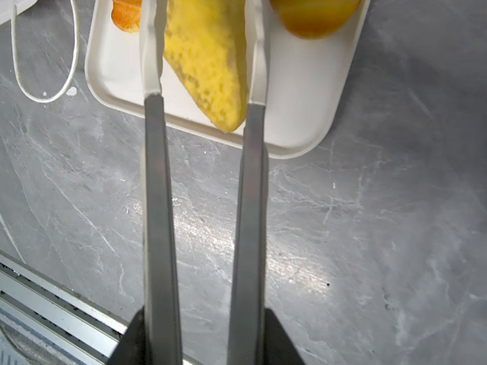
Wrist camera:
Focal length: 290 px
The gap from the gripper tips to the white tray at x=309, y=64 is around 7.3 in.
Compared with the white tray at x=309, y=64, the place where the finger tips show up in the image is lower.
